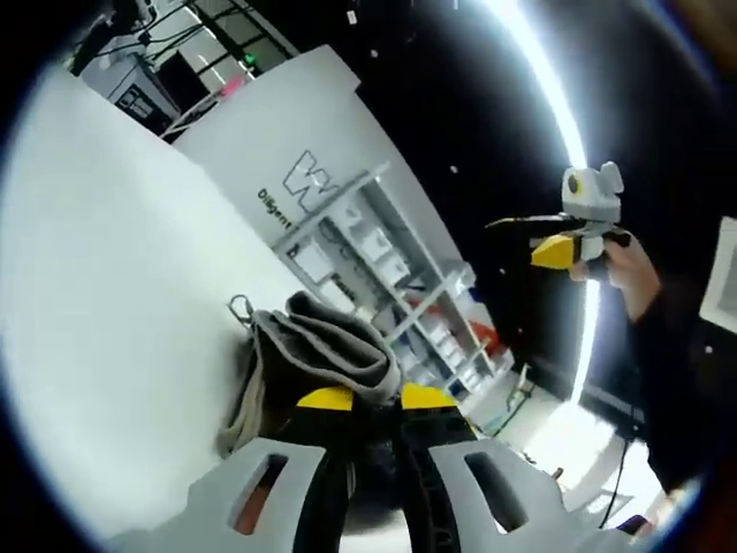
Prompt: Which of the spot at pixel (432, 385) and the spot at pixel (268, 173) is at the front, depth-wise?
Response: the spot at pixel (268, 173)

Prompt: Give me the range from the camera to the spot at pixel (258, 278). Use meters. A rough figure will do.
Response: 0.4 m

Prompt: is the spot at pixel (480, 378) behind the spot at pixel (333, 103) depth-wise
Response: yes

